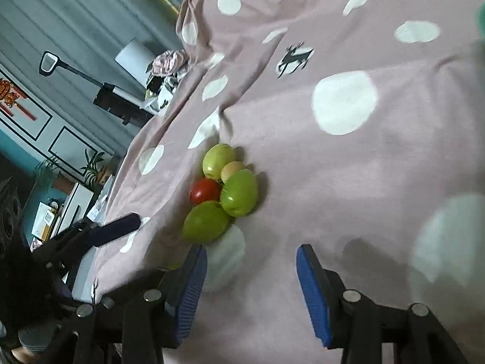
* **far object the red cherry tomato vs the white cylinder at (134, 58):** white cylinder
* **straight-line distance the green round fruit at (223, 154) to the white cylinder at (134, 58) (cm):** 110
* **the green oval fruit at (240, 191) - width (cm):** 3
